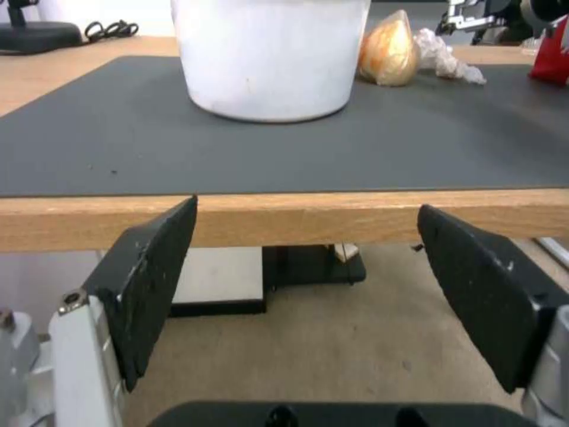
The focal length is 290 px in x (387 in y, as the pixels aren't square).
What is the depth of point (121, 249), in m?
0.089
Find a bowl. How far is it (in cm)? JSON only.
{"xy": [266, 60], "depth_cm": 23.7}
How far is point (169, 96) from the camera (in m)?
0.323
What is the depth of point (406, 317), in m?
1.140
